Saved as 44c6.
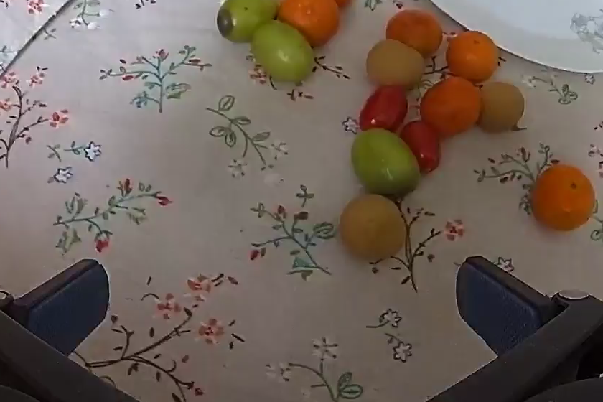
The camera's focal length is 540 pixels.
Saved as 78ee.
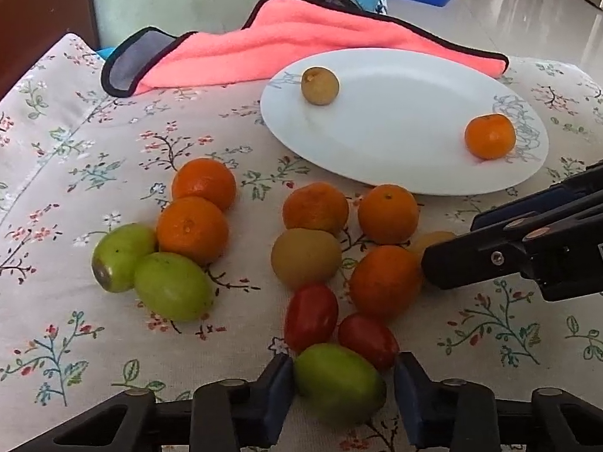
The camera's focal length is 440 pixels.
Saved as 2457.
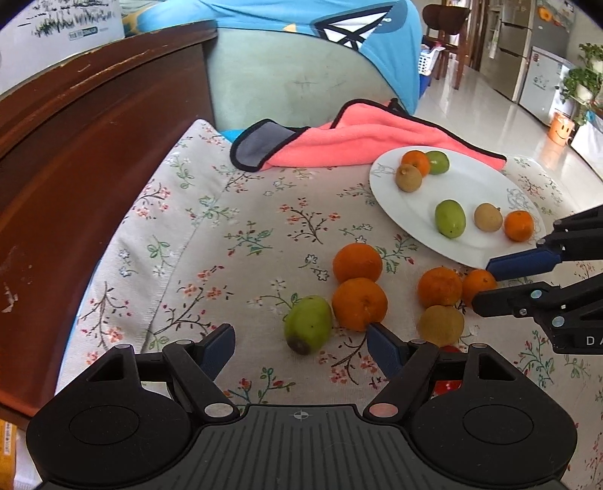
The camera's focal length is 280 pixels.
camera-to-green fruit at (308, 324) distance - 15.3 cm
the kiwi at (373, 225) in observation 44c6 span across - 2.8 cm
